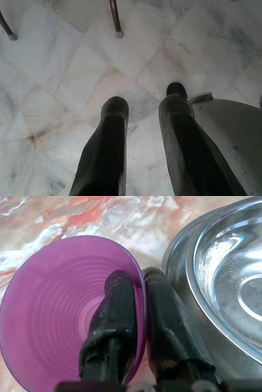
Query: the camera and point (134, 262) more than 0.2 m apart? Reply YES or NO.
Result: NO.
Query: Please report the distance between the lens and point (220, 333).
Result: 0.087 m.
Query: Which one is closer to the lens, point (149, 237) or the purple cup at (61, 306), in this image?
Result: The purple cup at (61, 306).
Query: Let me check the distance from point (196, 273) to the purple cup at (61, 306).
Result: 0.110 m.
Query: How much distance separates the camera from point (257, 291)?
Result: 0.148 m.
Query: Going by depth from the camera, is point (85, 306) the nearer one relative to point (196, 273)? Reply YES or NO.
Result: NO.
Query: distance from camera to point (76, 317)?
Result: 0.148 m.
